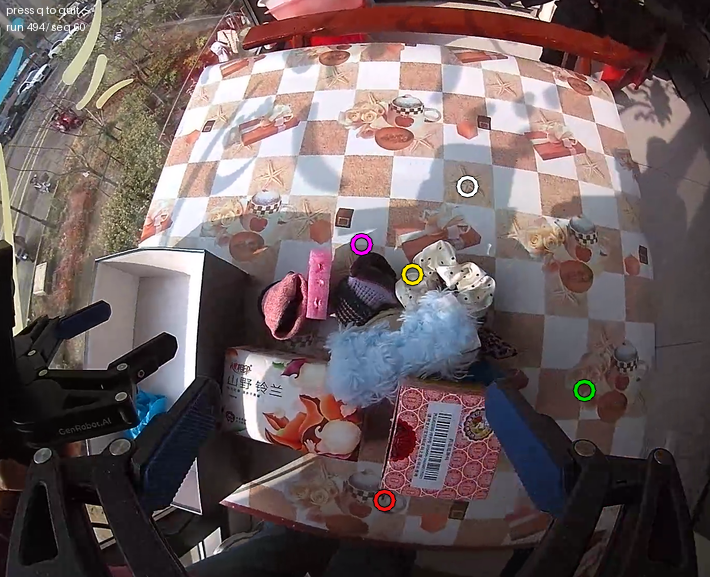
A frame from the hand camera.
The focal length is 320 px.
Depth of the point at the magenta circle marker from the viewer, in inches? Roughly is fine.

about 15 inches

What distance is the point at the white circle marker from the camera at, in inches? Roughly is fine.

about 14 inches

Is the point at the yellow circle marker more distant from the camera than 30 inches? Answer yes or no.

no

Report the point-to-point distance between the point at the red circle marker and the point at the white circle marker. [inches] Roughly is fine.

about 15 inches

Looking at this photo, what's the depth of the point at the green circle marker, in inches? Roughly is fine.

about 12 inches

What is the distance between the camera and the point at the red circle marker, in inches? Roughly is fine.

about 12 inches

